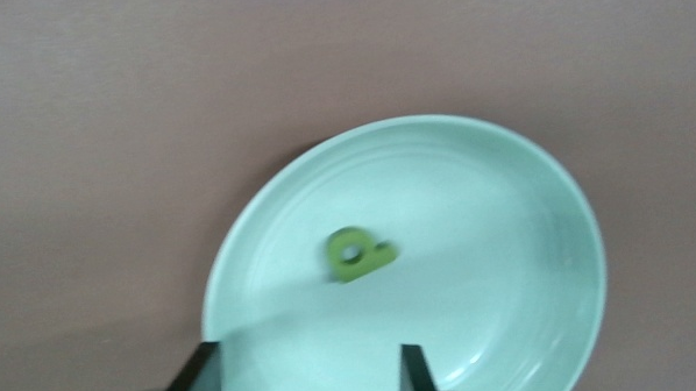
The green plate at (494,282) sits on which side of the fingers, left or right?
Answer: right
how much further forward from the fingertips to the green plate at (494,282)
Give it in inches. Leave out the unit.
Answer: 3.0
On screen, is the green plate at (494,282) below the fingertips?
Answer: no
